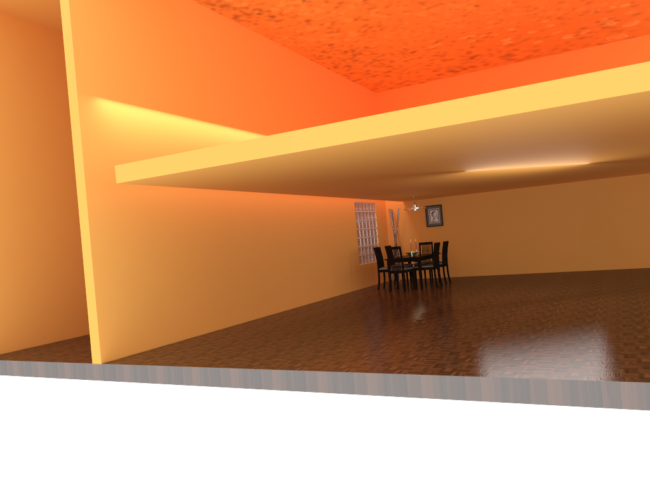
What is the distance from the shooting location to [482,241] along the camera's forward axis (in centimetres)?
1162

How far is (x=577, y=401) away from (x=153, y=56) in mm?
5560

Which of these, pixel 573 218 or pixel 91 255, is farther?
pixel 573 218

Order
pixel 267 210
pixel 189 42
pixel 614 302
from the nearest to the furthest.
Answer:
1. pixel 614 302
2. pixel 189 42
3. pixel 267 210

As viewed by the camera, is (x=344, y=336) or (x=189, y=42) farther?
(x=189, y=42)

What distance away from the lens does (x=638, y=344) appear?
4352mm

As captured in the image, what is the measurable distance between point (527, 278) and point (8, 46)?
29.2ft

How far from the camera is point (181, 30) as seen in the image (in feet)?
22.6

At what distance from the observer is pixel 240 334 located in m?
6.58

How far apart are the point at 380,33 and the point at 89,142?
5.16 meters

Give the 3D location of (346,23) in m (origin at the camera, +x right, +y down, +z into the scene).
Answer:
(0.32, -3.27, 8.36)

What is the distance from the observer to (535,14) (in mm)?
8634

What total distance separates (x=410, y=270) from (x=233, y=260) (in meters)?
3.73

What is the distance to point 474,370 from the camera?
399cm

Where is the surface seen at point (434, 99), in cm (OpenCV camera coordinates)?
(232, -307, 1195)

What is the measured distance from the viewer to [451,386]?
12.8ft

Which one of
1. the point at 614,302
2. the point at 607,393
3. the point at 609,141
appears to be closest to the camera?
the point at 607,393

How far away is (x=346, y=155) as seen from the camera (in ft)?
15.7

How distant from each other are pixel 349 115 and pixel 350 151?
6.87 m

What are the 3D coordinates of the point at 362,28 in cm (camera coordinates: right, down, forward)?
(57, -329, 859)

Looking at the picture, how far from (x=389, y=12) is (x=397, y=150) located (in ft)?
13.7

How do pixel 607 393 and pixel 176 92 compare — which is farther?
pixel 176 92

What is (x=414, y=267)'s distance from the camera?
10160mm
